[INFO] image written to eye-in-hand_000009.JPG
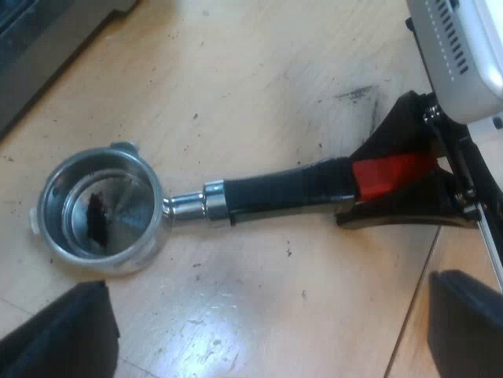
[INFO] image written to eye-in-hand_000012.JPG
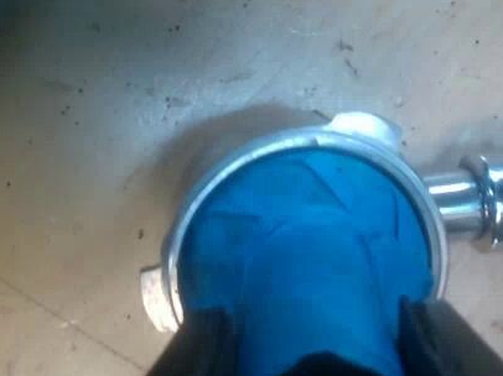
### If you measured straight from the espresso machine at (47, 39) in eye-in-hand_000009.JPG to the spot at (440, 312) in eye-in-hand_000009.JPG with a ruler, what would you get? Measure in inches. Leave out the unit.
9.2

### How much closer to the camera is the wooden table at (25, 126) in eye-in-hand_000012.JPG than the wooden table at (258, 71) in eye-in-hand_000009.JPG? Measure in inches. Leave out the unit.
6.1

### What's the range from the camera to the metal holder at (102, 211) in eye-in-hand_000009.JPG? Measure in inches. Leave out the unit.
9.8

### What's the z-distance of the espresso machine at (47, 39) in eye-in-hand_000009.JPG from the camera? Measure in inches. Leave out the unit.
9.9

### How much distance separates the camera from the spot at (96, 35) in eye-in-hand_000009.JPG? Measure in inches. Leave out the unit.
12.2

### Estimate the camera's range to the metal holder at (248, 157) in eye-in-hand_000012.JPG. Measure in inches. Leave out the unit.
5.8

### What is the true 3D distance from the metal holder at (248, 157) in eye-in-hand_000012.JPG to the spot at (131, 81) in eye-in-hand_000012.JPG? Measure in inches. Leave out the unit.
1.8

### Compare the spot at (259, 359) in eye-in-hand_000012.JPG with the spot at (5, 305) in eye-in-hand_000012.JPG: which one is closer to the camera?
spot at (259, 359) in eye-in-hand_000012.JPG

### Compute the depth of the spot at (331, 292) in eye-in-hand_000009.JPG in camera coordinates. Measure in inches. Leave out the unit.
11.1

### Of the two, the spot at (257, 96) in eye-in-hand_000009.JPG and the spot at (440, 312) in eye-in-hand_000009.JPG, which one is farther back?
spot at (257, 96) in eye-in-hand_000009.JPG

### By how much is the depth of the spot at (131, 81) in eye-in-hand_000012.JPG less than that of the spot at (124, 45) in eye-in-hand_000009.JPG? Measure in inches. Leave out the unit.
5.2

